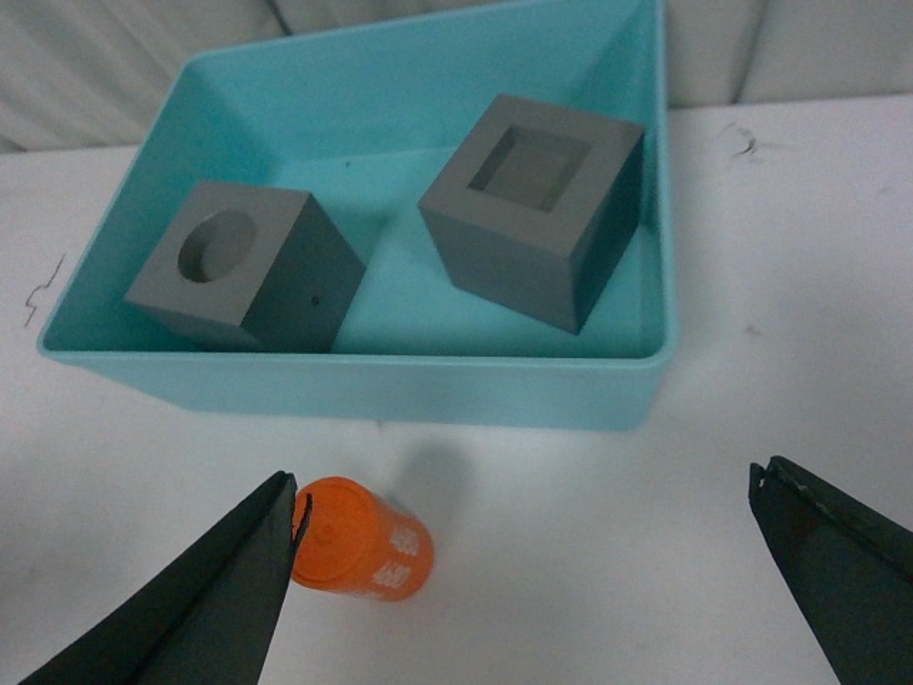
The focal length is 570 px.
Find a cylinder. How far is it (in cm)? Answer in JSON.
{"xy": [358, 540], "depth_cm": 22.7}
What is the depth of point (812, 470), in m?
0.28
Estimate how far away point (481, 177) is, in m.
0.30
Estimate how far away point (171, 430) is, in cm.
38.1
